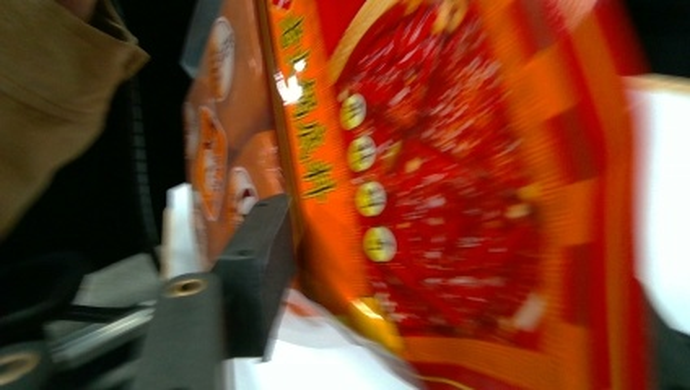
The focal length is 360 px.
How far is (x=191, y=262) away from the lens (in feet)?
1.002

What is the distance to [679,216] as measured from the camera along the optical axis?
8.97 inches

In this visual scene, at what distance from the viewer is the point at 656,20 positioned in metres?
1.154

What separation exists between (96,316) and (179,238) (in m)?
1.187

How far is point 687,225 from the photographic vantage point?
221 mm

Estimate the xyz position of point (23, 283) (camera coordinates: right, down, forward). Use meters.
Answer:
(-0.298, 0.082, 0.327)

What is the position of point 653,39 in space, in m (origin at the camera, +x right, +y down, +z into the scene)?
(1.037, -0.522, 1.182)

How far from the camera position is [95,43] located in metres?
0.215

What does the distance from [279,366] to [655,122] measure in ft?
1.234

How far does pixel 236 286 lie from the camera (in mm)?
74

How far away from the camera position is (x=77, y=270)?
1.109ft

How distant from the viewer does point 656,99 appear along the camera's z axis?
349 mm

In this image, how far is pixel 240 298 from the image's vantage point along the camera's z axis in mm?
74

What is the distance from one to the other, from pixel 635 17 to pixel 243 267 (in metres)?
1.602

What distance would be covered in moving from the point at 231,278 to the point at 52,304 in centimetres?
34.2

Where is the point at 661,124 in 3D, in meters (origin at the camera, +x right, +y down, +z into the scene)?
(0.283, -0.063, 0.314)
